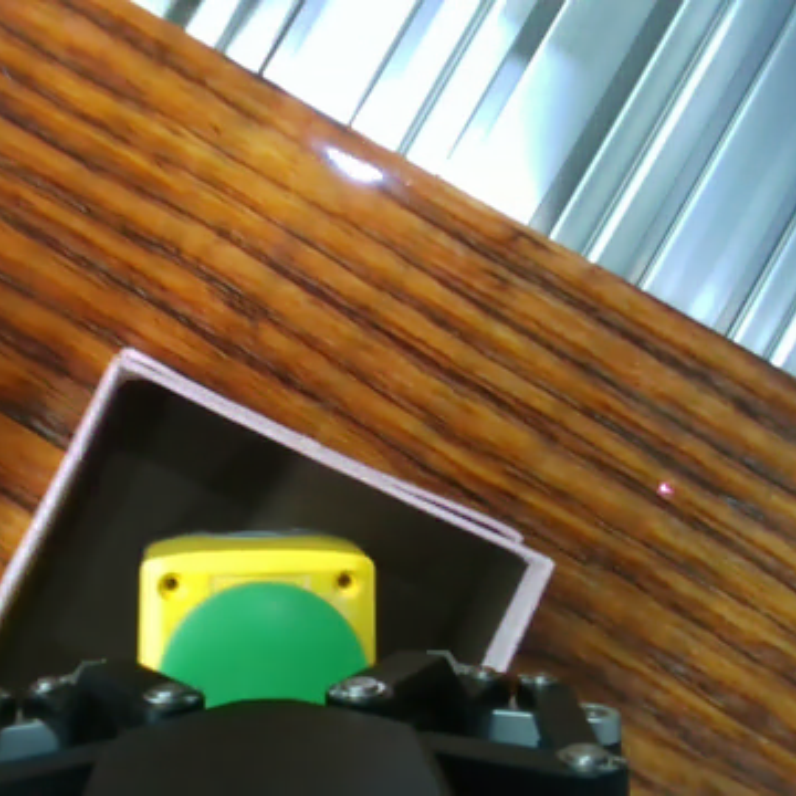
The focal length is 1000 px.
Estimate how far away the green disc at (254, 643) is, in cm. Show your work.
Actual span ≈ 5.0 cm
Edge pixels: (168, 647), (355, 639)
Span in pixels = sqrt((355 - 168)^2 + (647 - 639)^2) = 187 px
Depth = focal length * actual span / span in pixels = 1000 * 5.0 / 187 = 26.7 cm
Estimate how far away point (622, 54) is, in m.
0.38
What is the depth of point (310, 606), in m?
0.27
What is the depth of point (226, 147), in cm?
37.1
